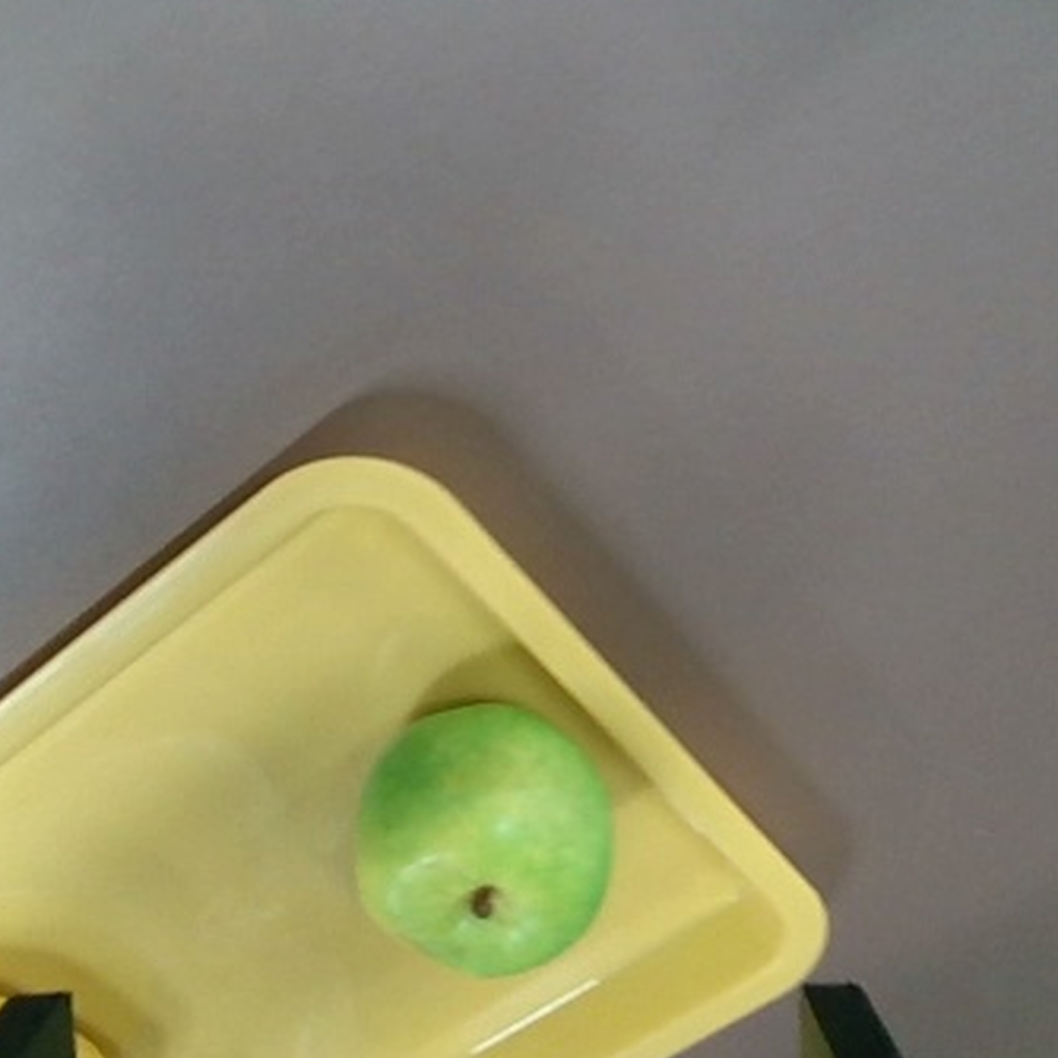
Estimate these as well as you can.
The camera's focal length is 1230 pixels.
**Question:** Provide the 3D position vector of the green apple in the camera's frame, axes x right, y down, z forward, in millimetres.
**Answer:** -9, 69, 354

